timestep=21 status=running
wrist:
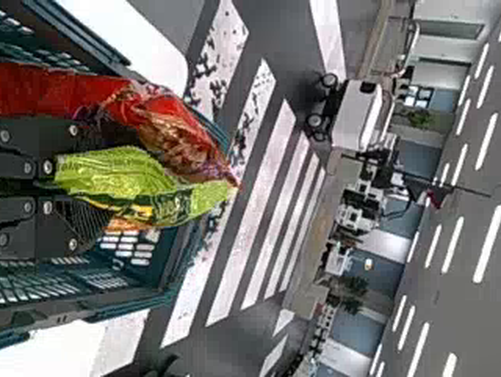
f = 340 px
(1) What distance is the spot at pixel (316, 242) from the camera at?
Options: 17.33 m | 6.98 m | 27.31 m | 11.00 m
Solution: 6.98 m
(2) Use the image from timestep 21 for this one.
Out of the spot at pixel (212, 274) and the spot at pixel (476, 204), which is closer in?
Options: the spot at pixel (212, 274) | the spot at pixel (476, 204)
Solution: the spot at pixel (212, 274)
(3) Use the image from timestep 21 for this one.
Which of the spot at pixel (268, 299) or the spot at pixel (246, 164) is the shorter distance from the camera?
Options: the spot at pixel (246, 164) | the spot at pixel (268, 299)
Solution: the spot at pixel (246, 164)
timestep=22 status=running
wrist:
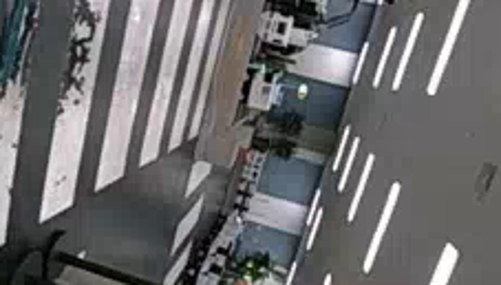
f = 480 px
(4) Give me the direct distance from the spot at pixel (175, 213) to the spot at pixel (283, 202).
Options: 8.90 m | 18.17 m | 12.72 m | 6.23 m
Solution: 8.90 m
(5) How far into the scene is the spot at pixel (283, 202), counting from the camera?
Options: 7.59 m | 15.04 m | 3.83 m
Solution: 15.04 m
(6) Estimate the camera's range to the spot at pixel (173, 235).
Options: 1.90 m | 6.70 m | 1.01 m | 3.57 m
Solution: 6.70 m
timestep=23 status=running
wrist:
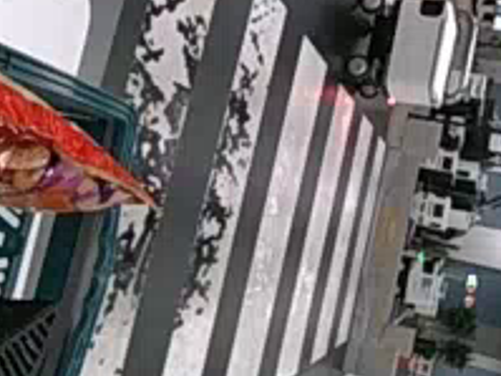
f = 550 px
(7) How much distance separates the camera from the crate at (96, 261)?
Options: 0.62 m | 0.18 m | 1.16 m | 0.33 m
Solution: 0.33 m
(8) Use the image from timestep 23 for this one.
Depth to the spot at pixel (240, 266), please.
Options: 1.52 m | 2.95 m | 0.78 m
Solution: 2.95 m
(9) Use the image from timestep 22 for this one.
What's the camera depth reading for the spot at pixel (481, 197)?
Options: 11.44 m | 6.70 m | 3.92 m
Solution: 3.92 m
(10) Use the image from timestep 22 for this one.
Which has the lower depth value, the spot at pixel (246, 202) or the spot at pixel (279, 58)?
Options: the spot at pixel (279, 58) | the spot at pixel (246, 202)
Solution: the spot at pixel (279, 58)
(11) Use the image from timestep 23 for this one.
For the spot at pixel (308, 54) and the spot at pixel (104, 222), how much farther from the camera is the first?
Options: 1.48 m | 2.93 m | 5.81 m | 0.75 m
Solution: 2.93 m
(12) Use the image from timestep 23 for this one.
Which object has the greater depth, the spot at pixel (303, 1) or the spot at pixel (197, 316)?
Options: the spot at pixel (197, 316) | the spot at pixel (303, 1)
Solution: the spot at pixel (303, 1)
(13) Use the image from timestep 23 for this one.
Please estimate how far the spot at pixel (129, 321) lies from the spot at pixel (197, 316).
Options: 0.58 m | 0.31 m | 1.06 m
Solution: 0.58 m
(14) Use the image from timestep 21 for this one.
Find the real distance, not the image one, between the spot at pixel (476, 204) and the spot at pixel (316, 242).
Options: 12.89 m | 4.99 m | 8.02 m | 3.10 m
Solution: 3.10 m
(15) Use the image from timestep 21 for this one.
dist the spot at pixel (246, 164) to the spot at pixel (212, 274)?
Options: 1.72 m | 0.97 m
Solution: 0.97 m
